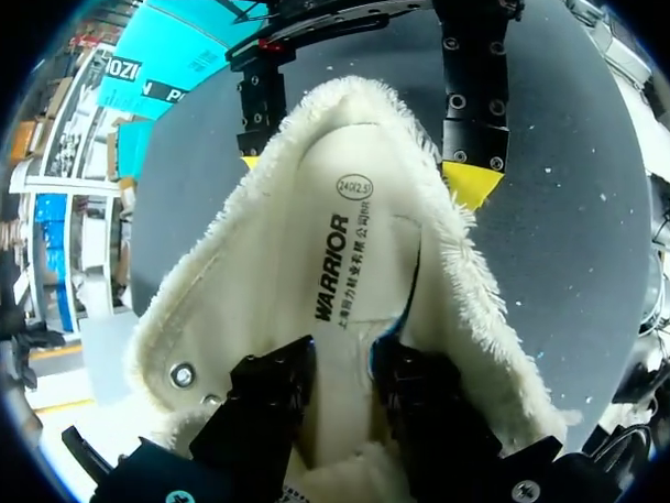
> For this image, determine the depth of the printed insole at (348, 251).
[A] 8.5 inches [B] 4.0 inches [C] 18.1 inches
[B] 4.0 inches
> For this image, determine the depth of the surface at (350, 275).
[A] 8.0 inches [B] 4.0 inches
[B] 4.0 inches
> For this image, determine the depth of the surface at (166, 187).
[A] 13.1 inches [B] 9.2 inches
[B] 9.2 inches
> For this image, determine the depth of the surface at (207, 97).
[A] 7.9 inches [B] 12.9 inches
[A] 7.9 inches
